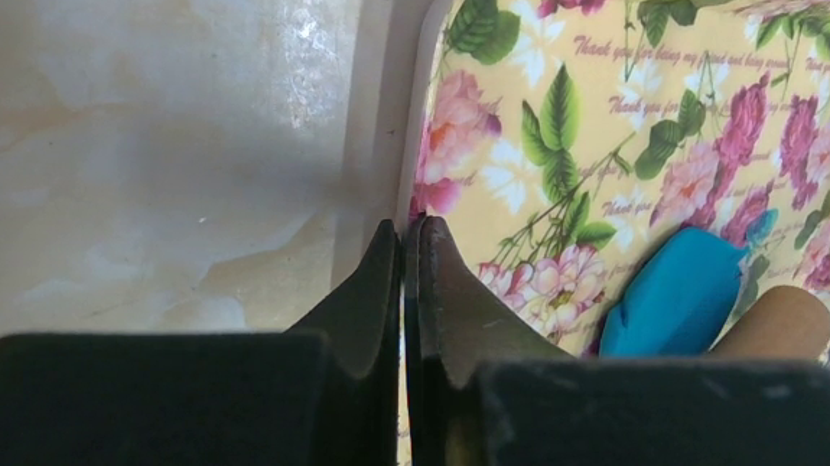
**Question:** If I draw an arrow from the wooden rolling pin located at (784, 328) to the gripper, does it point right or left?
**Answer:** left

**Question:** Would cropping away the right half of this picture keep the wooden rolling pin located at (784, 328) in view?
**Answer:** no

